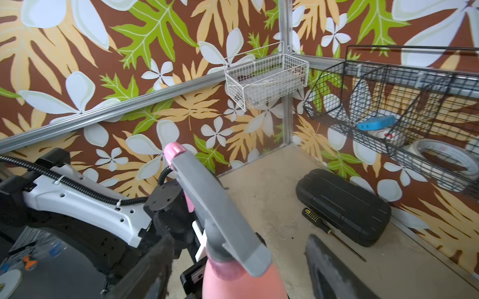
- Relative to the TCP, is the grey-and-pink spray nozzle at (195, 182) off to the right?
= no
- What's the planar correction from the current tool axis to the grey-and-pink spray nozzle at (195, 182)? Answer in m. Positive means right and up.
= (-0.024, 0.031)
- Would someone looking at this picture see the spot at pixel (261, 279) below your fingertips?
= yes
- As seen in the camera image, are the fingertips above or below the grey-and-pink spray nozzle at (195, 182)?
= below
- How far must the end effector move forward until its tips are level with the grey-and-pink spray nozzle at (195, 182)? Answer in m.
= 0.013
